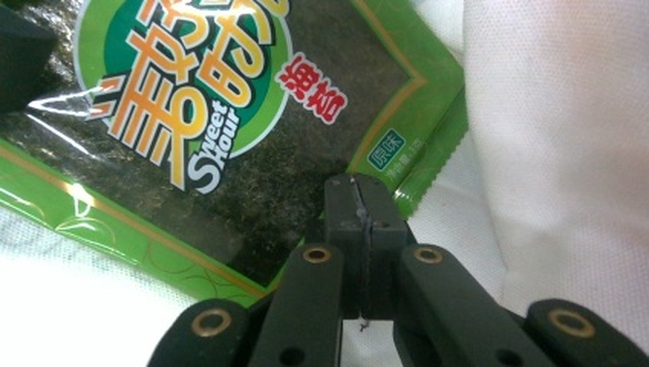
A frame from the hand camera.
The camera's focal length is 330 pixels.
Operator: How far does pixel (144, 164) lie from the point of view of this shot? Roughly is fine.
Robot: 10 centimeters
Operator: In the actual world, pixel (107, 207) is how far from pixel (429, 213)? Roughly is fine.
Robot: 10 centimeters
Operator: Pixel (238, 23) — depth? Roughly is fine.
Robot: 10 centimeters
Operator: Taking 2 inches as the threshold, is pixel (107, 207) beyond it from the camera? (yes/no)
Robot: Yes
